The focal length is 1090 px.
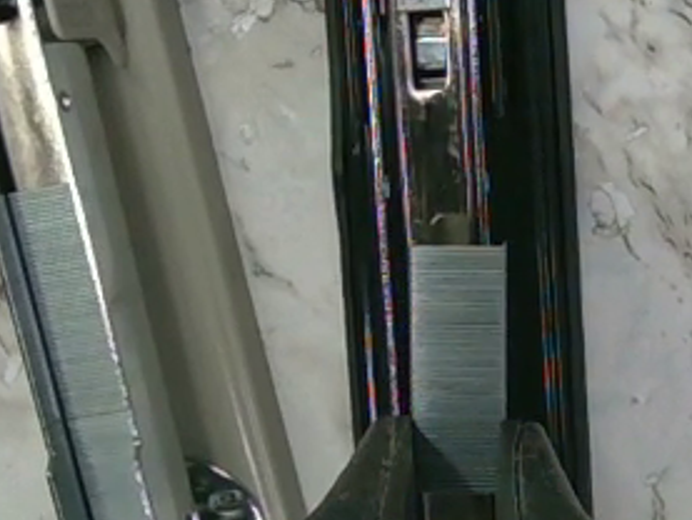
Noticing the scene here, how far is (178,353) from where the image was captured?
0.623 feet

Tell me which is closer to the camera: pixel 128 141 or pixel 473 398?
pixel 473 398

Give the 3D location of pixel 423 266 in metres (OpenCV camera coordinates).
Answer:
(0.011, 0.001, 0.148)

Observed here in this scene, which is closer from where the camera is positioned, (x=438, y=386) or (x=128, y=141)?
(x=438, y=386)

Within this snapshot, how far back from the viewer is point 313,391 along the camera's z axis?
0.197 meters

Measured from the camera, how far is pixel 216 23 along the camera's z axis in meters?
0.188

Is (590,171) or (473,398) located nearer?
(473,398)

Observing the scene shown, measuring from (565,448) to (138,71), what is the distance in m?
0.093

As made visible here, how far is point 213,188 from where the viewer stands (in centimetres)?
19.1

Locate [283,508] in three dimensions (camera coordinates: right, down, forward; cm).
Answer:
(-1.1, 4.5, 19.8)

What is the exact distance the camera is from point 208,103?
0.628 feet

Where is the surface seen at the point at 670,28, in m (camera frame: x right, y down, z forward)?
(0.052, -0.037, 0.170)

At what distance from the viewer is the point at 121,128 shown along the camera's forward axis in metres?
0.184

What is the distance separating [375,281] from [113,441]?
5.0cm

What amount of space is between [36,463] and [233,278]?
57 mm

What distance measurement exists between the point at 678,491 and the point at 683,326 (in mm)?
30

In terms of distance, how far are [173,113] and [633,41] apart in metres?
0.076

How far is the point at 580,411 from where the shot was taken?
178 mm

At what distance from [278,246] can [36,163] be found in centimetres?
4.3

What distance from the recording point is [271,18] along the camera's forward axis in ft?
0.609

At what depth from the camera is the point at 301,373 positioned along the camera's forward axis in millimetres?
197
